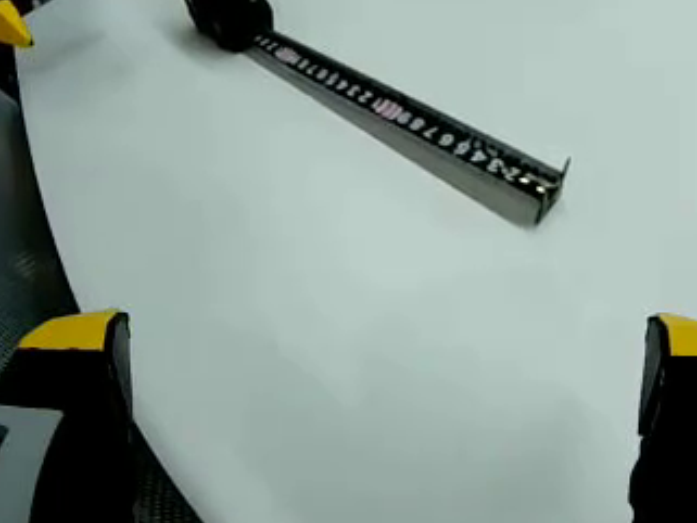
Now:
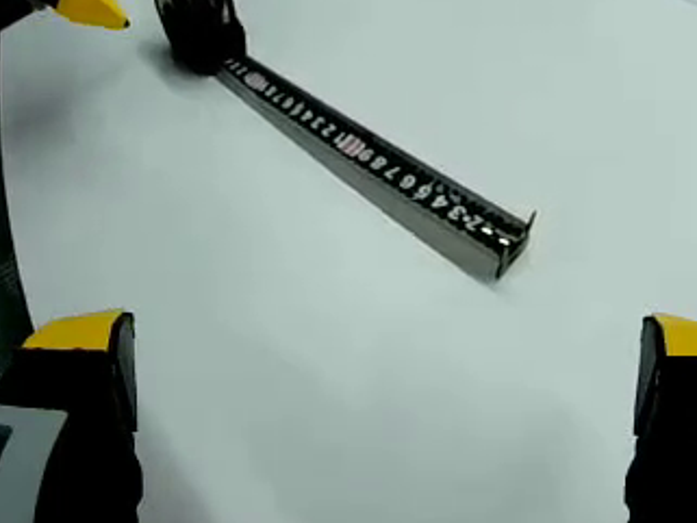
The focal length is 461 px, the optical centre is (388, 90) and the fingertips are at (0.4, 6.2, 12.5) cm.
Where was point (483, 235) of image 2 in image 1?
[521, 184]
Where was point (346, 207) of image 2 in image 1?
[384, 167]
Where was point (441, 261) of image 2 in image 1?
[481, 211]
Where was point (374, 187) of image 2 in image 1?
[414, 147]
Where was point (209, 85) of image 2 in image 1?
[239, 61]
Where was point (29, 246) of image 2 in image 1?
[65, 226]
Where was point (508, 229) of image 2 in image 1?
[545, 177]
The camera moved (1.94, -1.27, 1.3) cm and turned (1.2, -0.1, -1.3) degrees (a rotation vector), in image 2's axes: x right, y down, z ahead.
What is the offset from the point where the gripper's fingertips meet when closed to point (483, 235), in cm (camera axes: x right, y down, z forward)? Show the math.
Match in image 1: (521, 184)
Lens distortion: small
Corrected for the turn = (521, 184) rotated by (-1.2, 0.1, 1.3) degrees = (520, 197)
Parallax in y = 197 - 235 = -38 px
Pixels from centre = 197 - 90 = 107 px
Depth = (focal length × move down - pixels from centre × move ahead) / parallax = (461 × (-1.27) - 107 × 1.3) / (-38) = (-585.47 - 139.1) / (-38) = -724.57 / (-38) = 19.1 cm
Right of the camera ≈ 4.1 cm
Down from the camera ≈ 6.3 cm
Offset = (right, down, depth) - fingertips = (4.1, 6.3, 19.1) - (0.4, 6.2, 12.5) = (3.7, 0.1, 6.6) cm
Between the fingers? no
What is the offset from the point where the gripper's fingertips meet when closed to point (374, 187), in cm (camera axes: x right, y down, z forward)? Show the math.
Match in image 1: (414, 147)
Lens distortion: small
Corrected for the turn = (414, 147) rotated by (-1.2, 0.1, 1.3) degrees = (413, 157)
Parallax in x = 413 - 374 = 39 px
Pixels from centre = 413 - 388 = 25 px
Depth = (focal length × move right - pixels from centre × move ahead) / parallax = (461 × 1.94 - 25 × 1.3) / 39 = (894.34 - 32.5) / 39 = 861.84 / 39 = 22.1 cm
Right of the camera = (x - centre x) × depth / focal length = (374 - 388) × 22.1 / 461 = -0.7 cm
Down from the camera = (y - centre y) × depth / focal length = (187 - 90) × 22.1 / 461 = 4.7 cm
Offset = (right, down, depth) - fingertips = (-0.7, 4.7, 22.1) - (0.4, 6.2, 12.5) = (-1.1, -1.5, 9.6) cm
Between the fingers? no
